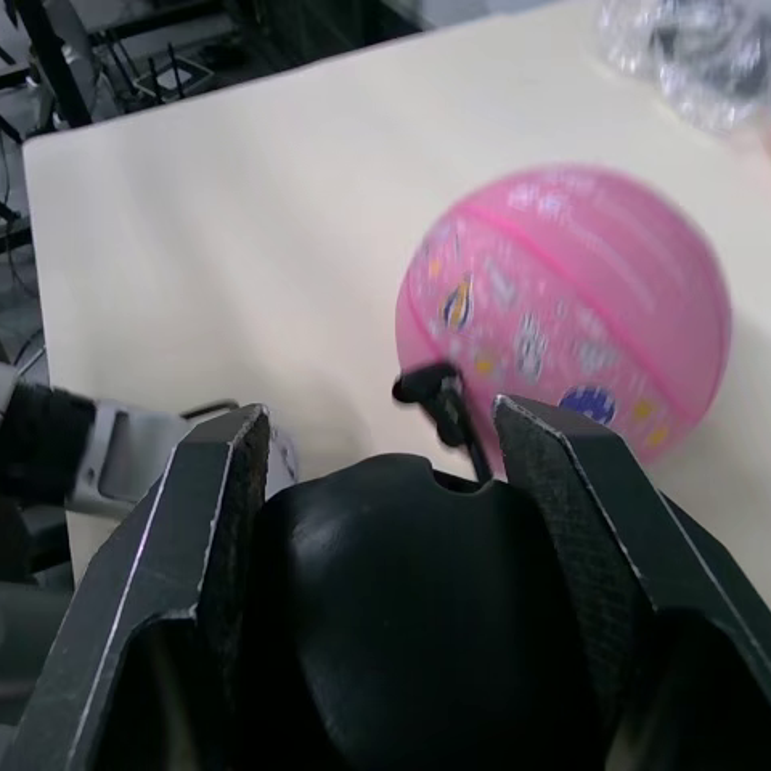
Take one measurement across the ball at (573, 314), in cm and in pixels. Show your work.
Actual size: about 16.2 cm
Edge pixels: (397, 324), (730, 306)
Size in the image = sqrt((730 - 397)^2 + (324 - 306)^2) = 333 px
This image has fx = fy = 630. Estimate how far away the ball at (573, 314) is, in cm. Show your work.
Distance = focal length * actual size / size in the image = 630 * 16.2 / 333 = 30.6 cm
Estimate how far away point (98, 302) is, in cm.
53.9
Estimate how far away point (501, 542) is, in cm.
7.6
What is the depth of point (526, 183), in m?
0.31
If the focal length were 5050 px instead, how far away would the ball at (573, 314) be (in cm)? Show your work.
Distance = focal length * actual size / size in the image = 5050 * 16.2 / 333 = 245.7 cm
